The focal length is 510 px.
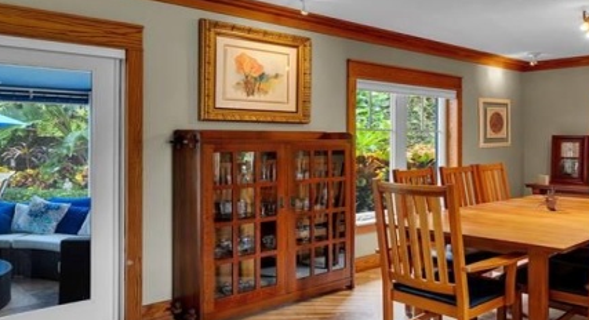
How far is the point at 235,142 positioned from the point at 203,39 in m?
0.78

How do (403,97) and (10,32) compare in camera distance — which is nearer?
(10,32)

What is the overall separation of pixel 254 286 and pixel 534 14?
2987mm

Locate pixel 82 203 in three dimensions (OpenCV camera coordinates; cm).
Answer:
(-129, 26, 334)

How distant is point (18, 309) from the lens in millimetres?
3141

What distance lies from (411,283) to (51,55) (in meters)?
2.45

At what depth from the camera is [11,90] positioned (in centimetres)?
308

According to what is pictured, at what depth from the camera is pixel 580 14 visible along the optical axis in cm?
385

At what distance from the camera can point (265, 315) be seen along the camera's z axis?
3658mm

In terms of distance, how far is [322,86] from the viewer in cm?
436

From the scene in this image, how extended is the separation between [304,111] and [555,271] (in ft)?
7.26

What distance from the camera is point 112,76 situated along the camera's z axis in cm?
336

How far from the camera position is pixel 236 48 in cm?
382

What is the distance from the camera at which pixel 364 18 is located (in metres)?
4.24

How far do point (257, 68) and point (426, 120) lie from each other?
2.48 meters

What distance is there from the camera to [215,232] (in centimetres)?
346

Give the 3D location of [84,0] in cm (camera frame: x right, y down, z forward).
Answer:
(-124, -97, 321)

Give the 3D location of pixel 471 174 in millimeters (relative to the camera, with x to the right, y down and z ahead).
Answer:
(1540, 121, 4309)

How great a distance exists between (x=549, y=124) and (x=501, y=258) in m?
4.15

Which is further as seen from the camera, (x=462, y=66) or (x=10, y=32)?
(x=462, y=66)

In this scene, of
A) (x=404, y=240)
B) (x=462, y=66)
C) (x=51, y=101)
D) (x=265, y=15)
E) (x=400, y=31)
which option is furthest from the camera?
(x=462, y=66)

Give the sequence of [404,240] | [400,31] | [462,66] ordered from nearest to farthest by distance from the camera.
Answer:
1. [404,240]
2. [400,31]
3. [462,66]

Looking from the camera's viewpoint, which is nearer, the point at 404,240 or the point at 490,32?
the point at 404,240
